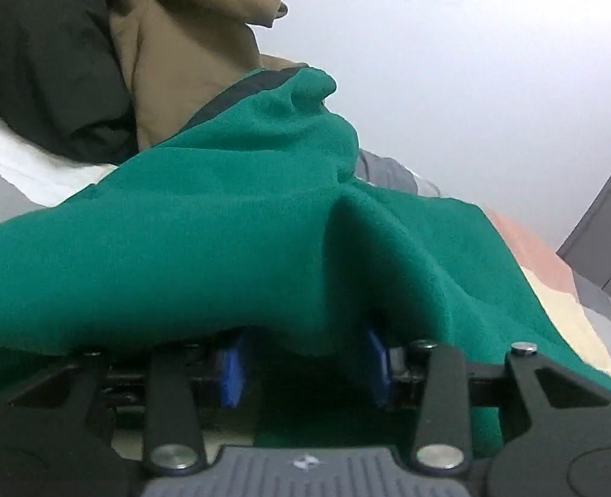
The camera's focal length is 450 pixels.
How far is the point at (310, 9) from me, looking through this camera? Roughly is fine. Write numbers in words.
Answer:
One hundred fifty-six centimetres
Depth reading at the point at (560, 108)? Roughly is fine. Write numbers in words.
Answer:
One hundred sixty-eight centimetres
What's the 3D distance the point at (560, 108) to the point at (505, 5)? Roughly is fine. Write numbers in words.
Answer:
Fifty-one centimetres
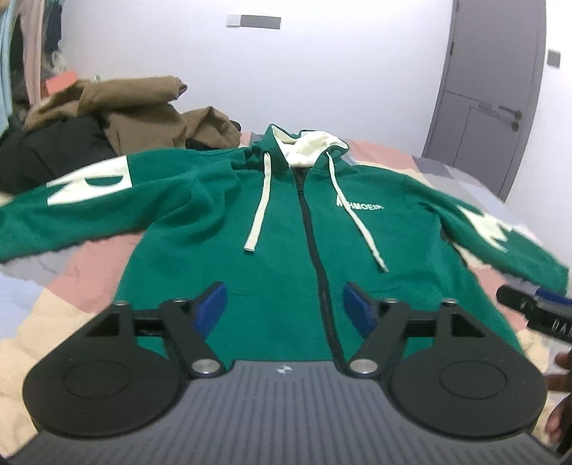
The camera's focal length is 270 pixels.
How far is the point at (411, 133) from me, looking through this camera? Roughly is fine. Write numbers in words.
Answer:
One hundred eighty-five centimetres
Depth reading at the point at (225, 267)? Roughly is fine. Write numbers in words.
Answer:
Thirty-six centimetres
What's the 3D distance the point at (225, 267) to the point at (181, 142)? Roughly is fine. Write numbers in words.
Answer:
Thirty-eight centimetres
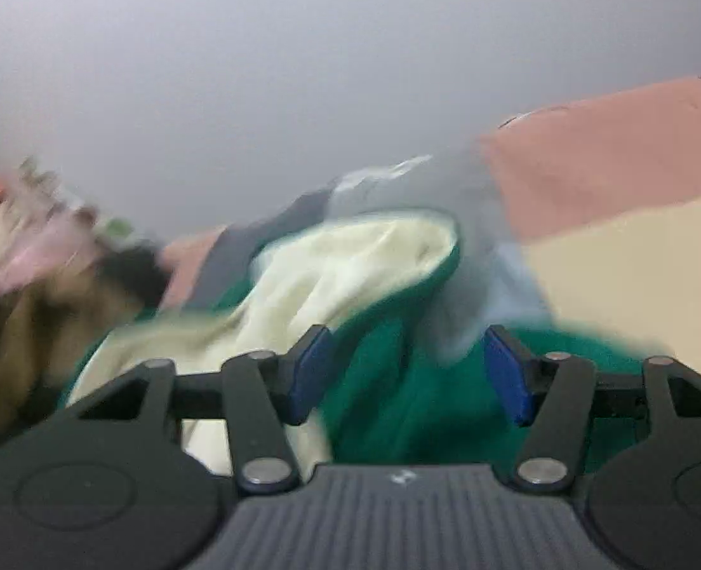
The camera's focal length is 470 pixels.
How far is the point at (270, 30) from me, looking through this camera? Roughly is fine. Write numbers in words.
Answer:
One hundred thirteen centimetres
Depth reading at the point at (143, 228)? Roughly is fine. Write numbers in words.
Answer:
One hundred fifty-seven centimetres
What's the 3D distance the point at (477, 151) to the point at (550, 73)? Roughly is fine. Write numbers in words.
Answer:
One hundred four centimetres
